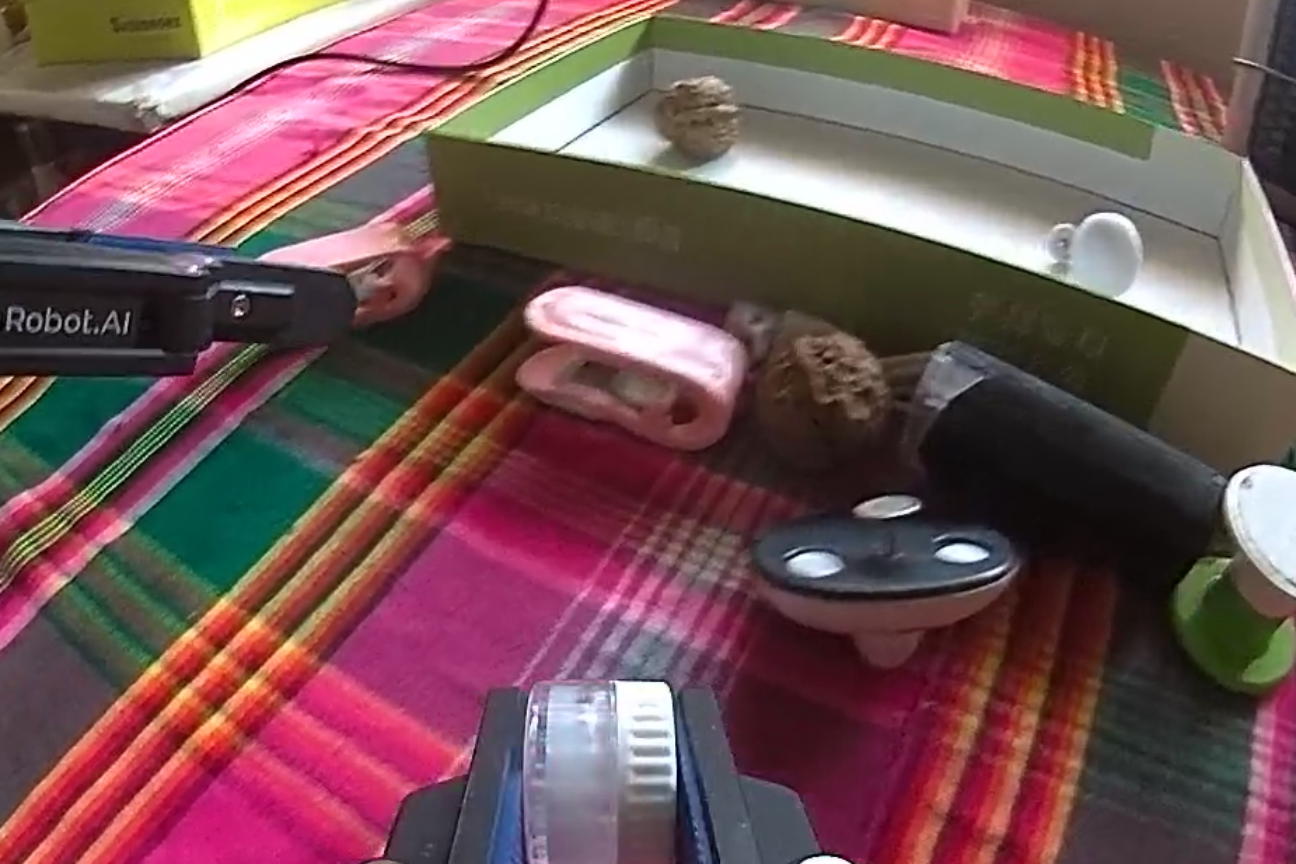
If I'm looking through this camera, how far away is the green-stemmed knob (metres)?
From the lens, the green-stemmed knob is about 0.113 metres away.

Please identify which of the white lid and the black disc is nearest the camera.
Looking at the white lid and the black disc, what sits nearer the lens is the white lid.

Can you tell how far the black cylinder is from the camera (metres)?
From where the picture was taken, the black cylinder is about 0.147 metres away.

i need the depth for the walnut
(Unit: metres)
The walnut lies at roughly 0.162 metres from the camera.

